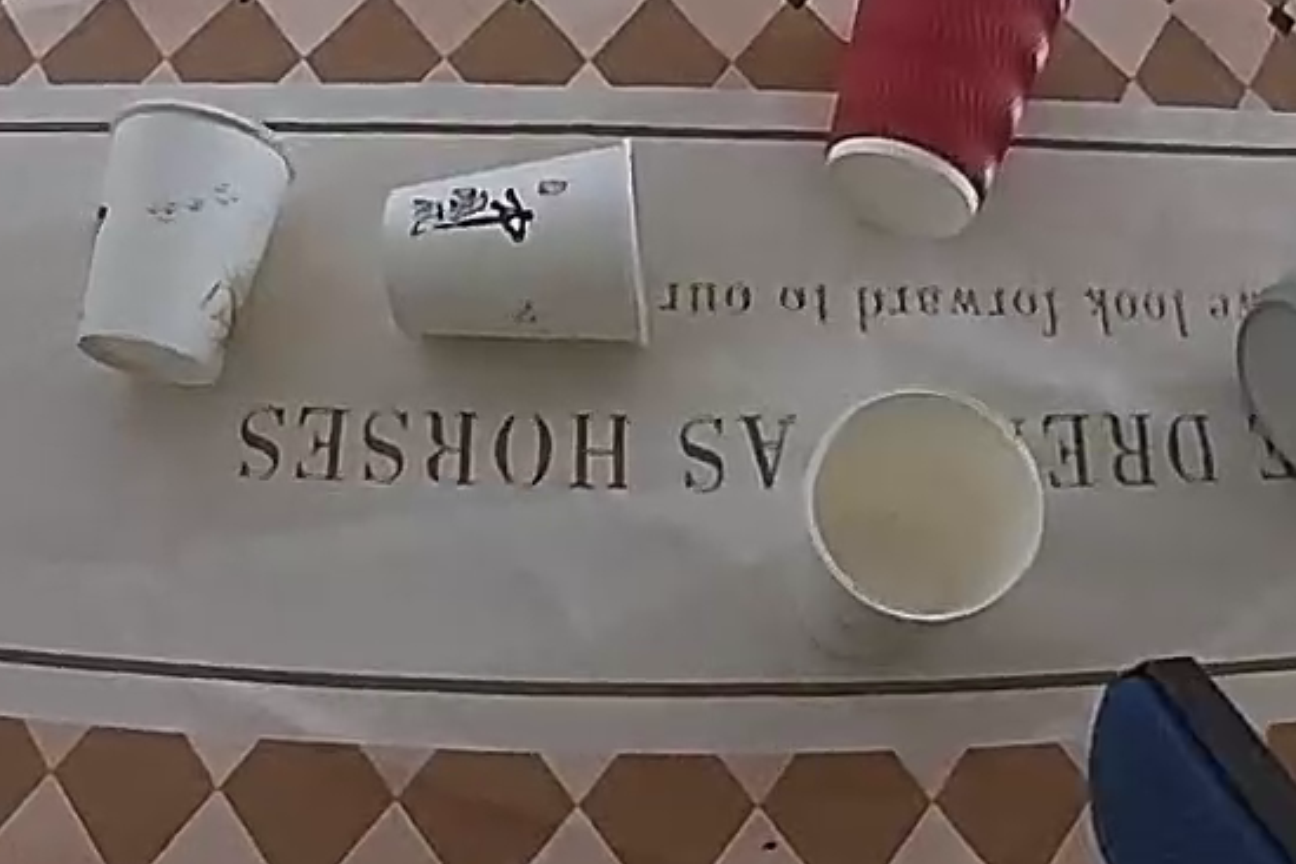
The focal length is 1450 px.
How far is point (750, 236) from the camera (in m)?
0.567
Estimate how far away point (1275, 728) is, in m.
0.456
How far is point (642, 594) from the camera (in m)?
0.498
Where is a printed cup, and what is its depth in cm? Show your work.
Pixel: (519, 246)
Endpoints: (380, 265), (640, 242)
Span in pixels = √((640 − 380)² + (265 − 242)²) = 261 px
Real span ≈ 9.2 cm
Distance from the camera = focal length × real span / span in pixels = 1450 × 9.2 / 261 = 51.1 cm
